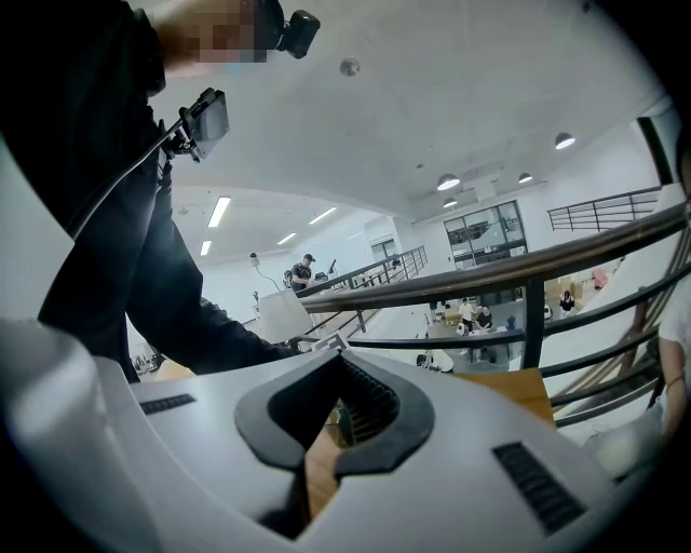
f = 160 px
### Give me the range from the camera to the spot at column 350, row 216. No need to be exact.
227 in.

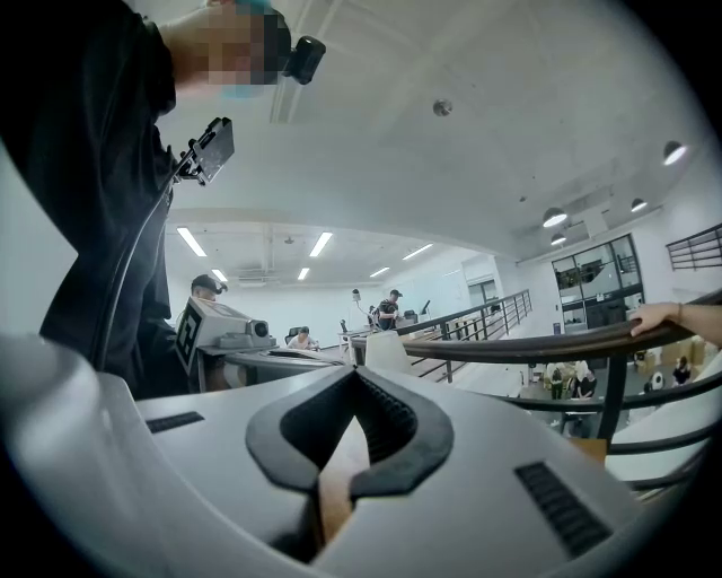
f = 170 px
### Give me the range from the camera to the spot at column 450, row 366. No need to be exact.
81 in.

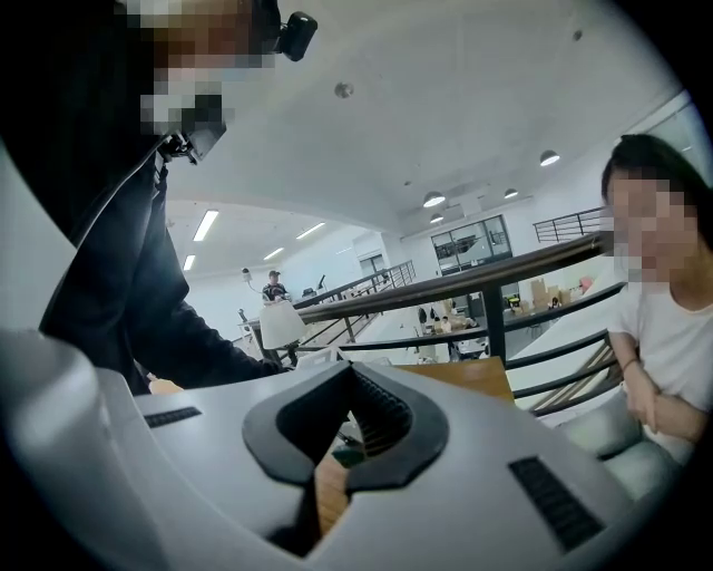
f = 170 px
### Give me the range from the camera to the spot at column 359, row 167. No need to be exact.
132 in.

